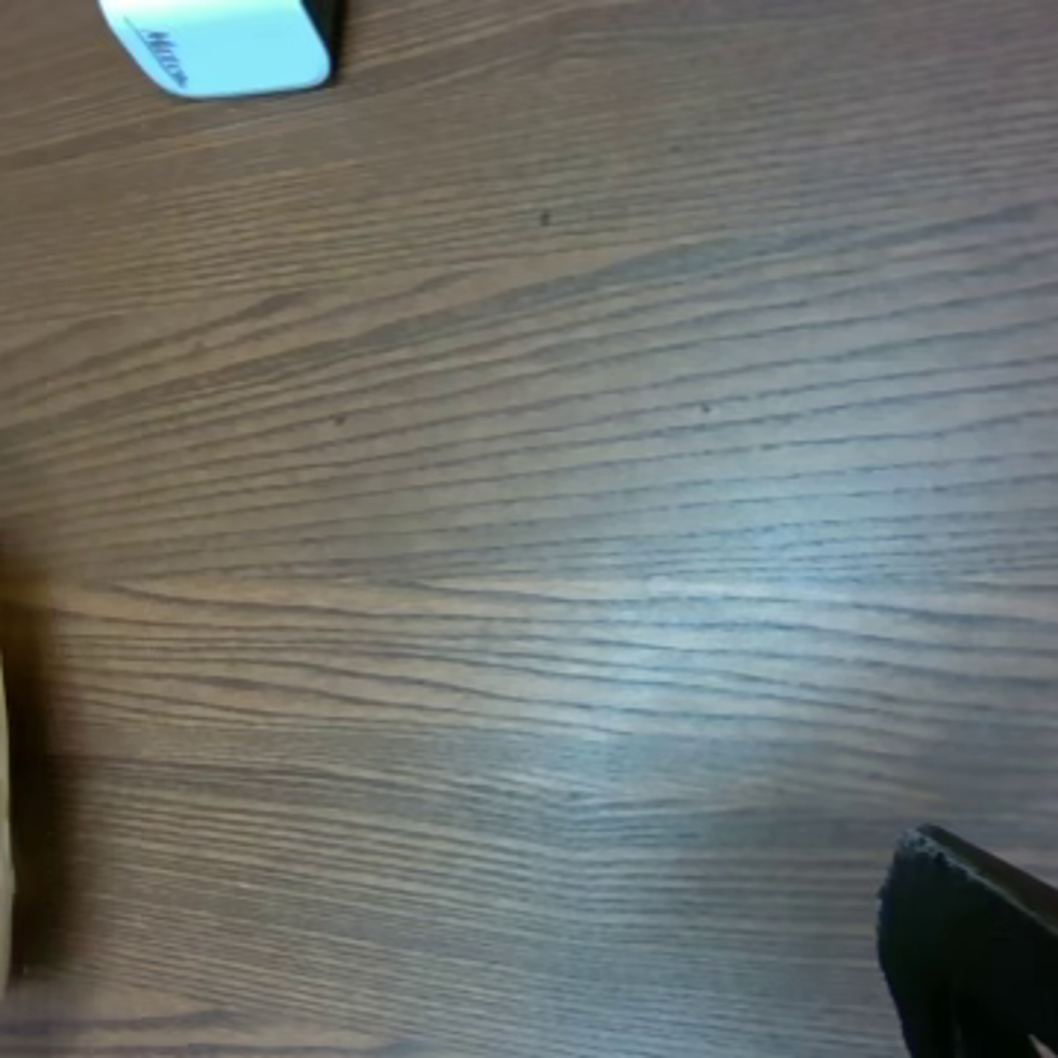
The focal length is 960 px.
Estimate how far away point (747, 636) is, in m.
0.315
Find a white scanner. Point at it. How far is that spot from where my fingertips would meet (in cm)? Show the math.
Where the fingertips would meet: pixel (412, 874), depth ≈ 9.5 cm
White scanner: pixel (218, 48), depth ≈ 39.0 cm
Ahead = object depth − fingertip depth = 39.0 − 9.5 = 29.5 cm
Right of the fingertips ≈ -8.0 cm
Down from the fingertips ≈ -23.0 cm
Total distance = √(ahead² + right² + down²) = √(29.5² + (-8.0)² + (-23.0)²) = 38.3 cm
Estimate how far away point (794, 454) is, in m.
0.318
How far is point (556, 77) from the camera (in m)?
0.369
